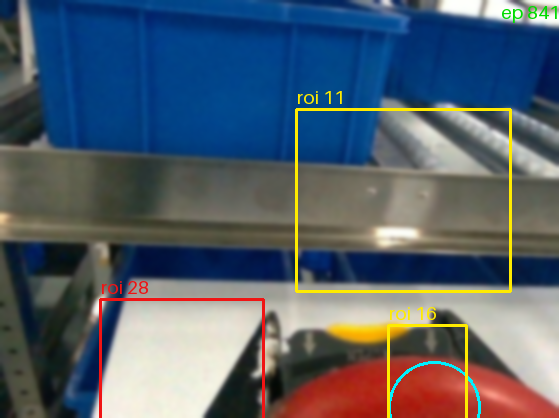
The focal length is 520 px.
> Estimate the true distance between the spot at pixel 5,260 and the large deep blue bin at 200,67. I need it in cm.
about 43.1 centimetres
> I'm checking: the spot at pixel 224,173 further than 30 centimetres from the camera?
yes
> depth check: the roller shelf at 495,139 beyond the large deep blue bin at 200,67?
yes
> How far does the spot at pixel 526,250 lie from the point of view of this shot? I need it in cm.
about 59.0 centimetres
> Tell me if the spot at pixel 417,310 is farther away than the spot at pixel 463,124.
no
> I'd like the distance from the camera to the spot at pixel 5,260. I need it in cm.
about 72.3 centimetres
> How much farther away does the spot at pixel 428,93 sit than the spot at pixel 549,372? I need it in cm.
about 47.1 centimetres
